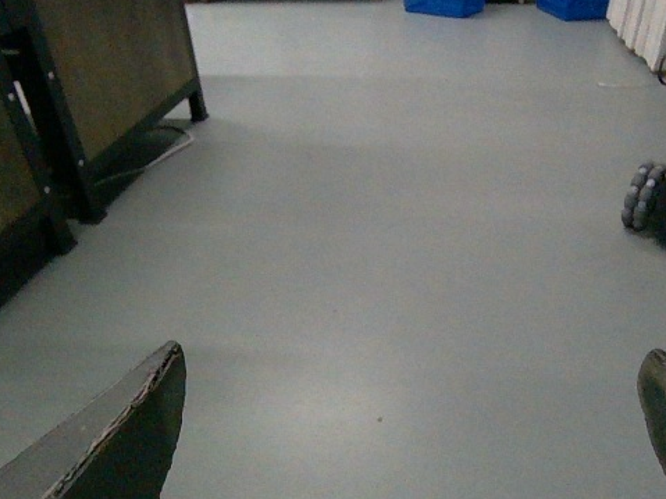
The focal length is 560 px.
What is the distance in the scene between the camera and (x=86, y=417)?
77 millimetres

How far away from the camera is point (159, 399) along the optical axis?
8.8 centimetres

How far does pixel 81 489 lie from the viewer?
0.231ft

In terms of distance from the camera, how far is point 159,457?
9.0cm

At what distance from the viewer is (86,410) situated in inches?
3.09

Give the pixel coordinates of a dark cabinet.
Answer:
(103, 27)

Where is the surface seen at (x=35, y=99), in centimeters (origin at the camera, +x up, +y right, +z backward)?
(31.9, -63.0, -120.1)

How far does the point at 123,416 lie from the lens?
0.259 feet

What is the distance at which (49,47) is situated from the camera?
120.0 centimetres

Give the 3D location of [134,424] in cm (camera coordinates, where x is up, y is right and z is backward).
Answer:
(-2.5, -2.8, -8.1)

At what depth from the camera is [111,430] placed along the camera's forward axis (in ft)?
0.251
